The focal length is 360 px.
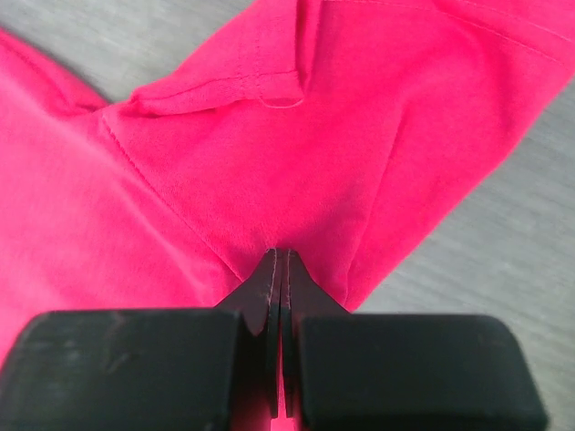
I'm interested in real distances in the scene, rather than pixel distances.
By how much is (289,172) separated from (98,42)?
0.293 feet

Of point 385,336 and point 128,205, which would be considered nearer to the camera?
point 385,336

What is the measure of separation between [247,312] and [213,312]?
48mm

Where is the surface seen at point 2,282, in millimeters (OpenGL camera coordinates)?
(-124, -29, -155)

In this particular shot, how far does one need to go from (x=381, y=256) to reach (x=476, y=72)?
81 millimetres

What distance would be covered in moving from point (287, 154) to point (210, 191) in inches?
1.34

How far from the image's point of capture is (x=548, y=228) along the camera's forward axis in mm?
151

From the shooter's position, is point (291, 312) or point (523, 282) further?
point (523, 282)

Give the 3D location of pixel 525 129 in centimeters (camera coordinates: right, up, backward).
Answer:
(9.3, 3.4, -13.8)

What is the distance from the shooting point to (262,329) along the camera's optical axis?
6.6cm

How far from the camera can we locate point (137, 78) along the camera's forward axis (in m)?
0.140

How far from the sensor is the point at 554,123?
0.470 feet

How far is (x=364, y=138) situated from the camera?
0.459 ft

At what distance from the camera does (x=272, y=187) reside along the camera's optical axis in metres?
0.144

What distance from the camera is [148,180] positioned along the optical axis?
0.141 meters

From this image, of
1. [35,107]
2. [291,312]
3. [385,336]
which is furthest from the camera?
[35,107]

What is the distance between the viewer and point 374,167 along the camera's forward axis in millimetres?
142

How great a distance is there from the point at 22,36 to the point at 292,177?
0.384 feet

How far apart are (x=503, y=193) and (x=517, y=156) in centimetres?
1.6

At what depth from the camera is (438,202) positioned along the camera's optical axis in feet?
0.477

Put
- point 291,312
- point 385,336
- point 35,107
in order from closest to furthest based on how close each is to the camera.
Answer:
point 385,336, point 291,312, point 35,107

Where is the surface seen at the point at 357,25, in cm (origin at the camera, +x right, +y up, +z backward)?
(2.7, 7.2, -13.4)
